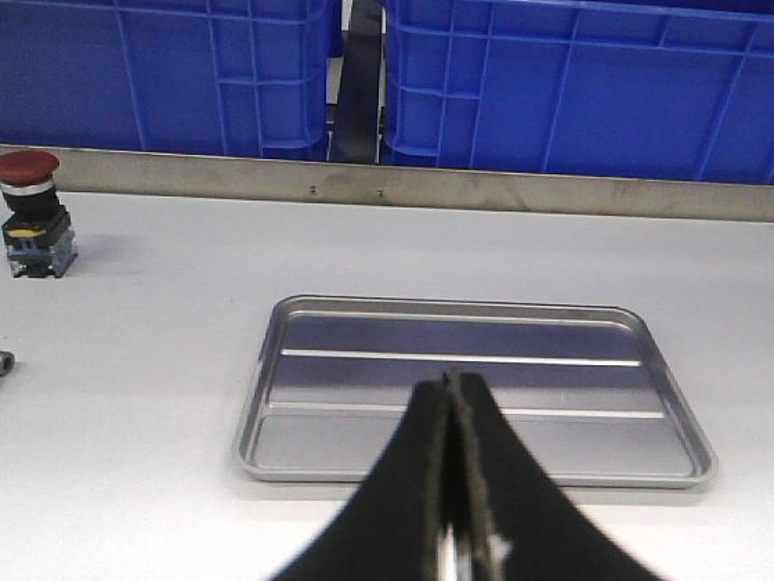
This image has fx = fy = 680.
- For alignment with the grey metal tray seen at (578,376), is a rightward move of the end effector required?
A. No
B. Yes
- B. Yes
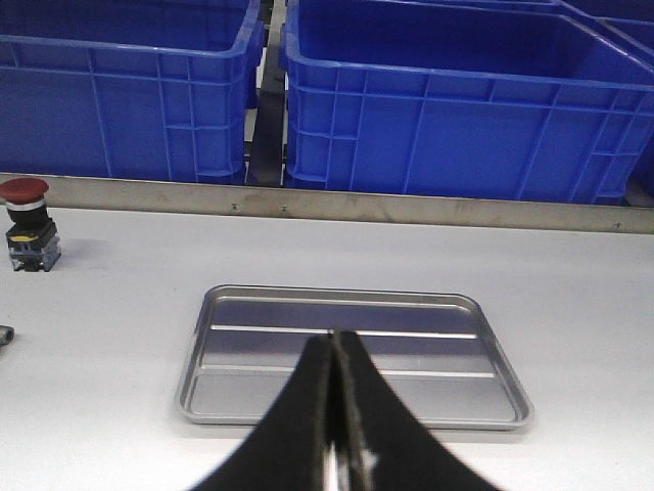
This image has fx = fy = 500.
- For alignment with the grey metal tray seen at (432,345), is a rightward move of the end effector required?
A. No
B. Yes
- B. Yes
